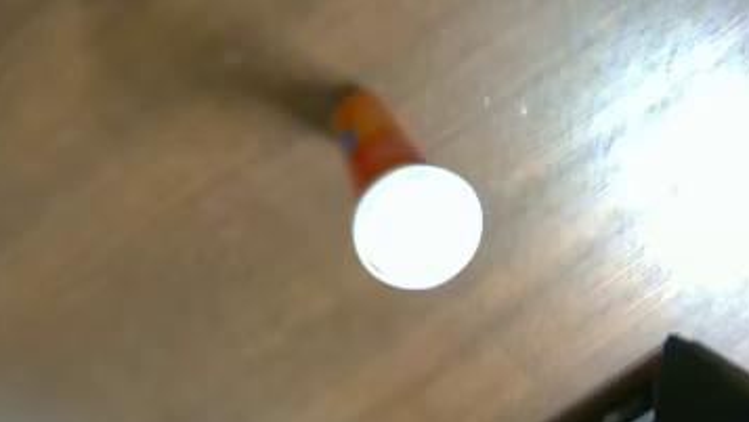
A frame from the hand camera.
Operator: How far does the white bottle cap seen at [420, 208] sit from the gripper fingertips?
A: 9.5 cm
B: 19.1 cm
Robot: A
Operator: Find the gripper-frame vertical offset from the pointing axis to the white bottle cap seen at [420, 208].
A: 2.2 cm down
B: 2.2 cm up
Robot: A
